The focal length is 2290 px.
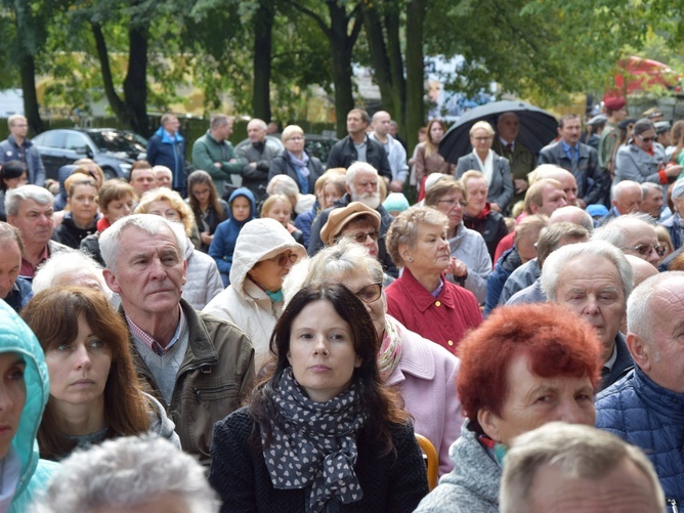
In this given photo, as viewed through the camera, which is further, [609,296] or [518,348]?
[609,296]

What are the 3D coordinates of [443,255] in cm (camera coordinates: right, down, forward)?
(65, -1, 1471)

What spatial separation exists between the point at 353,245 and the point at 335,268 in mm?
455

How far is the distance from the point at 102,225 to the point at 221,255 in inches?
82.1

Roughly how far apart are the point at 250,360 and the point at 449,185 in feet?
29.7

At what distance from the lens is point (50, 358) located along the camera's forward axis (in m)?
8.98

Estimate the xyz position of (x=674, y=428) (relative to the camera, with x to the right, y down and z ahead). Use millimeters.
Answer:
(1283, 664, 8851)

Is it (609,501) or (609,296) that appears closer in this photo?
(609,501)

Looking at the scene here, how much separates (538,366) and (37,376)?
1.78 m

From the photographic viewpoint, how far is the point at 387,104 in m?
58.1

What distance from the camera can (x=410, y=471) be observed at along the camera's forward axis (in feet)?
29.7

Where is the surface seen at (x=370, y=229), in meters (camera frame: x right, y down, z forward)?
(0.21, -0.20, 17.33)

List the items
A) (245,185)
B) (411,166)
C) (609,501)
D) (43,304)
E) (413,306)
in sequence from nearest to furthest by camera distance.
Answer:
(609,501) → (43,304) → (413,306) → (245,185) → (411,166)

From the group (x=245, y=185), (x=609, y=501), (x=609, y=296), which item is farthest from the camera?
(x=245, y=185)

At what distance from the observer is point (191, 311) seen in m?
11.4

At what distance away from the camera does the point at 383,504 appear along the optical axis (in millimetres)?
8976

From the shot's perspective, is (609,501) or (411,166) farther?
(411,166)

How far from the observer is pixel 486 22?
202ft

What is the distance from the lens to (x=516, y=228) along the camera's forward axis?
57.1ft

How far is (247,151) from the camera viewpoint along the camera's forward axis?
34.3 m

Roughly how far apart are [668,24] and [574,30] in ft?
40.6

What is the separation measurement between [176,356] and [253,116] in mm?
59276

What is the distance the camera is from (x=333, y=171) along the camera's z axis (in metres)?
24.6
